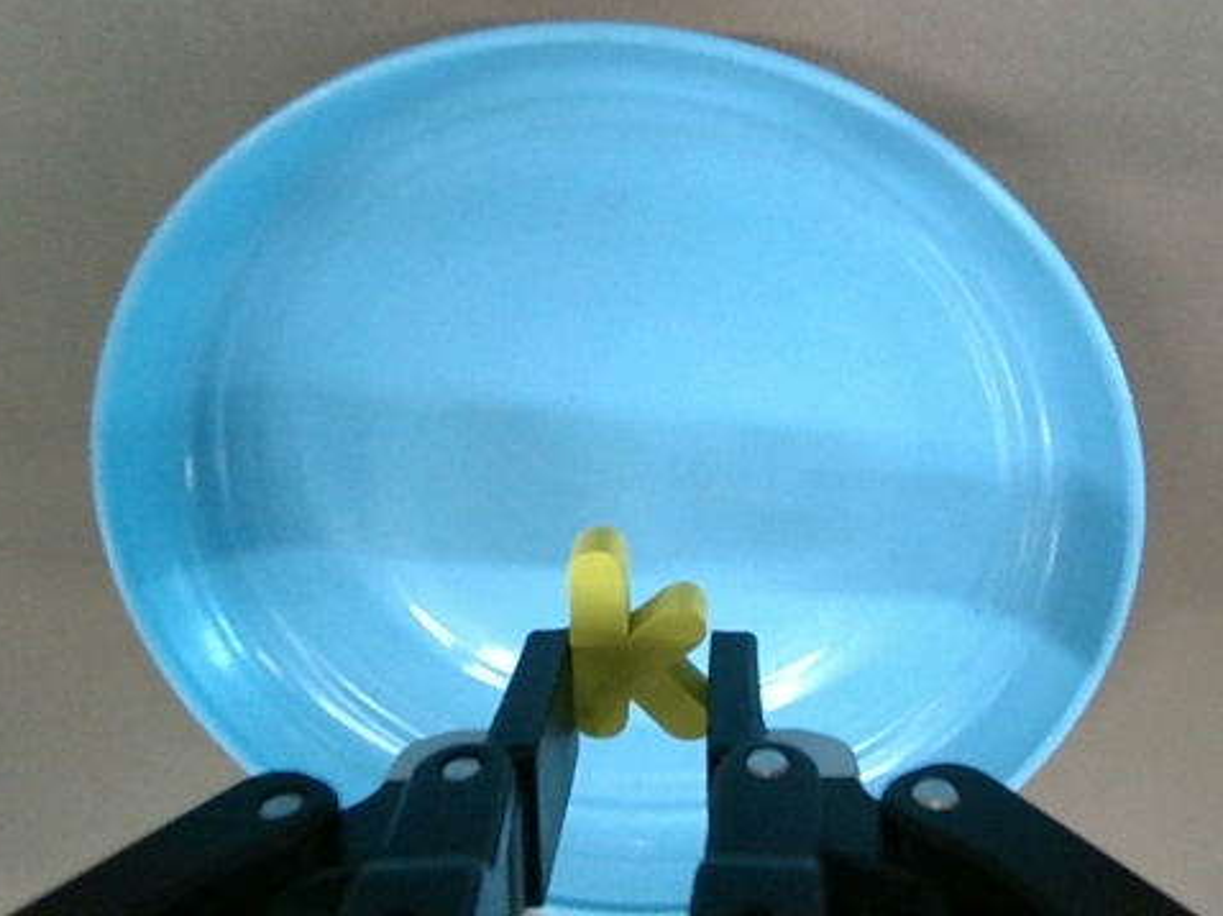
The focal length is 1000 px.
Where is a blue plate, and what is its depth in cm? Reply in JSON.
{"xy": [646, 328], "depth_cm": 18.9}
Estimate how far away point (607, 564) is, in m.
0.144
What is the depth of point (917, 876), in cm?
10.4
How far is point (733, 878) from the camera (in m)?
0.090
